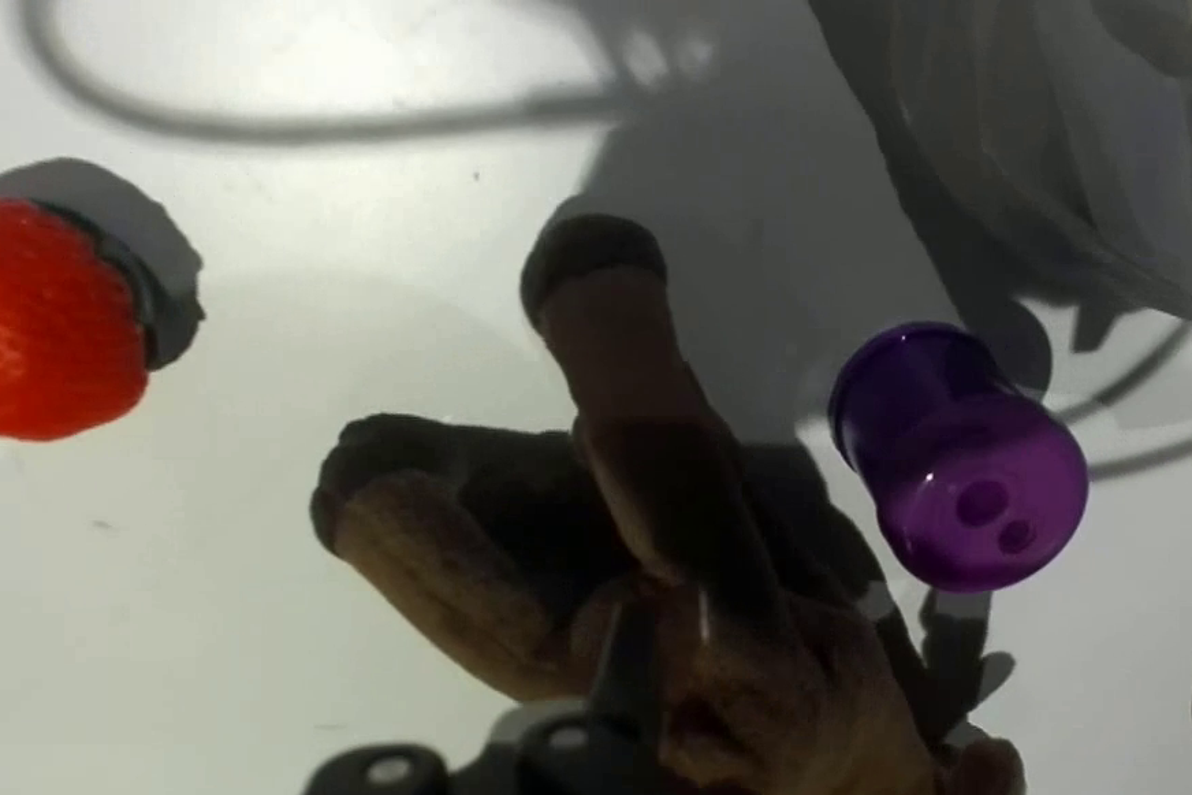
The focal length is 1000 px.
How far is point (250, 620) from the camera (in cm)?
26.1
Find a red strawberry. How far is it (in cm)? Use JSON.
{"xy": [4, 320], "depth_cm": 17.6}
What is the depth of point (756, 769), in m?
0.185
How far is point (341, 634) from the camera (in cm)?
26.8
